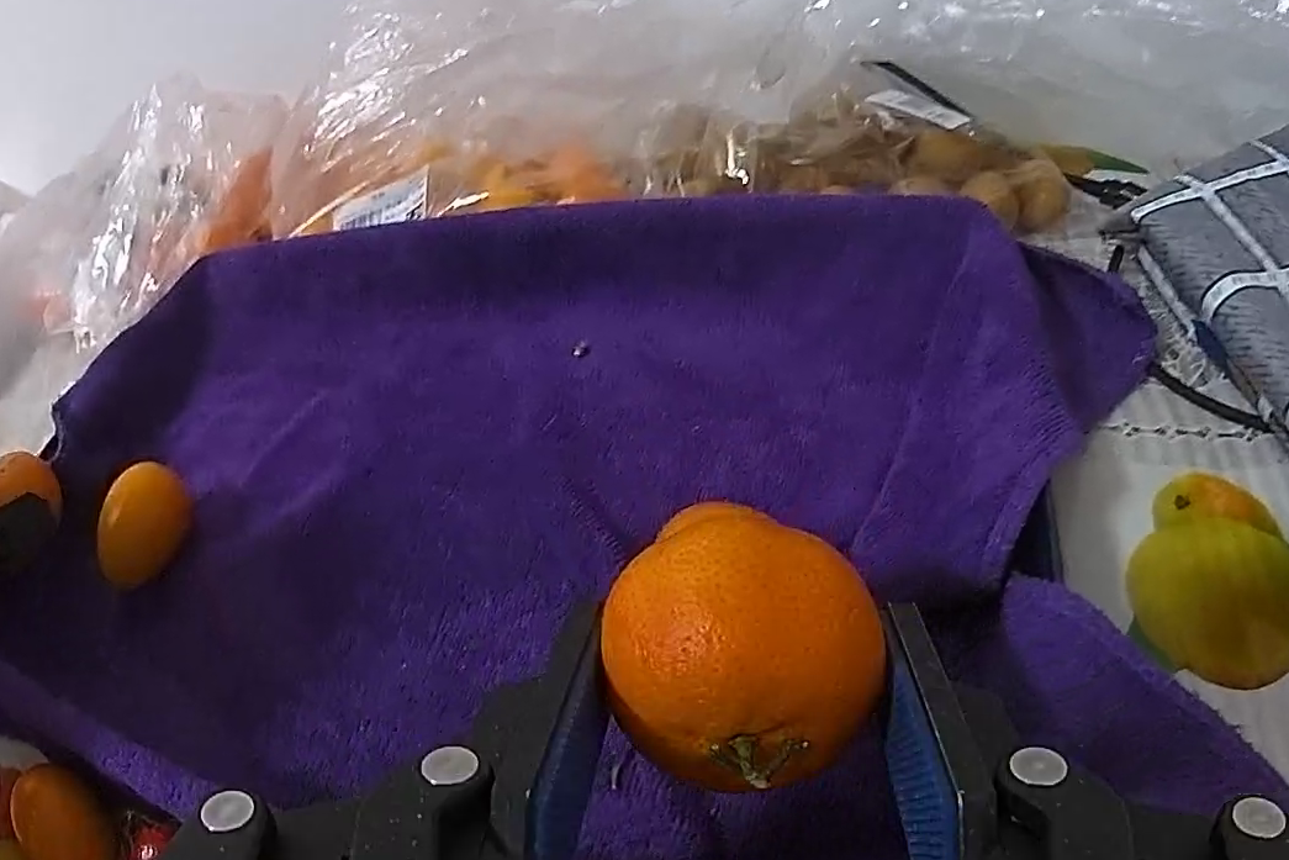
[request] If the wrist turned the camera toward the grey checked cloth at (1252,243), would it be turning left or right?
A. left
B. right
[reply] B.
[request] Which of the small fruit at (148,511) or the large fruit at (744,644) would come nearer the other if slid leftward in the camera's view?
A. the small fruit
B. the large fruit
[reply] B.
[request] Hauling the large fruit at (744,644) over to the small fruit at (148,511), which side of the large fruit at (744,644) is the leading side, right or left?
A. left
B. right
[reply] A.
